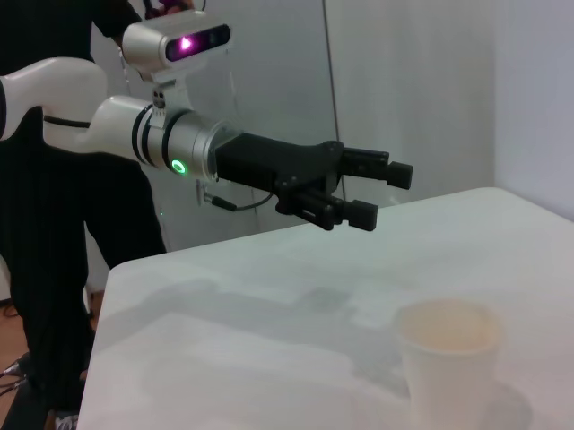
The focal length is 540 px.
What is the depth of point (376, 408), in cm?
43.4
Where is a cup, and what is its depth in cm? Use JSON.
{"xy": [449, 338], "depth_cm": 40.8}
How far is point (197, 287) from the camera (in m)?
0.658
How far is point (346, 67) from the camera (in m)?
1.770
